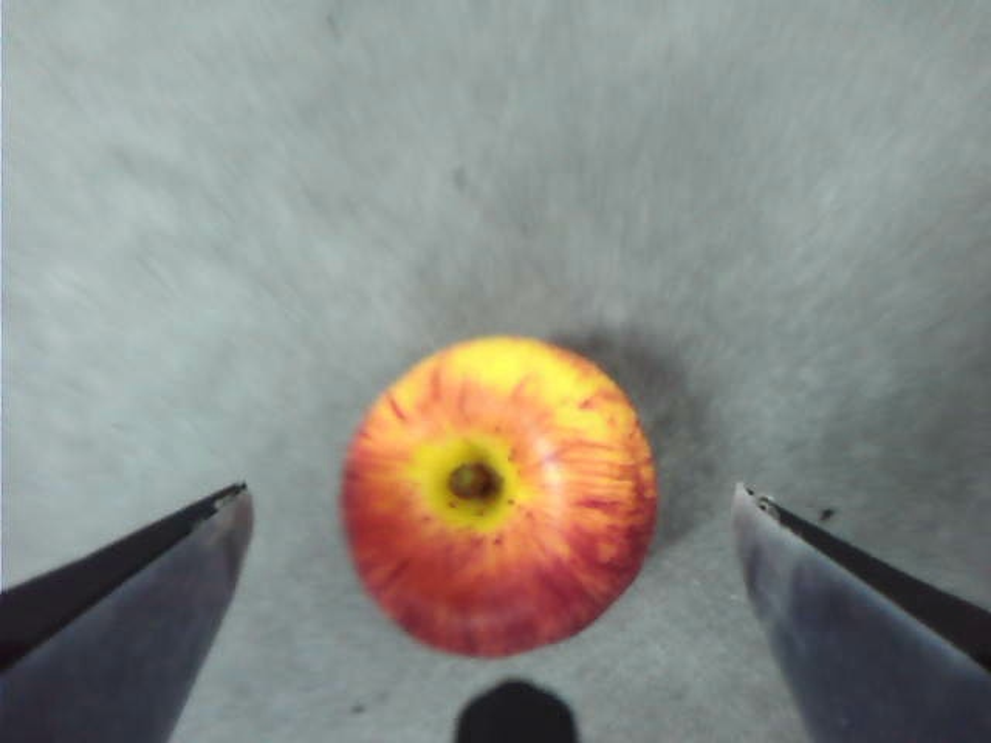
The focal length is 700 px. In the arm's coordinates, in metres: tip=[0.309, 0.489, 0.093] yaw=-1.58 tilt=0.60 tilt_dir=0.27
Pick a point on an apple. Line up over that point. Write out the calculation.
Apple: pixel (499, 493)
Spot straight below the gripper: (509, 504)
Gap right in the picture ≈ -0.003 m
Gap up in the picture ≈ 0.003 m
Picture right, in the arm's axes = (cos(yaw), sin(yaw)) = (cos(-1.58), sin(-1.58)) = (-0.009, -1.000)
Picture up, in the arm's axes = (-sin(yaw), cos(yaw)) = (1.000, -0.009)
Move = gap right × picture right + gap up × picture up = -0.003 × (-0.009, -1.000) + 0.003 × (1.000, -0.009) = (0.003, 0.003) m
Goal = tip + move = (0.309, 0.489) + (0.003, 0.003) = (0.312, 0.492) m
Distance to move = √(0.003² + 0.003²) = 0.004 m
Lined up before the move (within 0.02 m)? 0.004 < 0.02, so yes
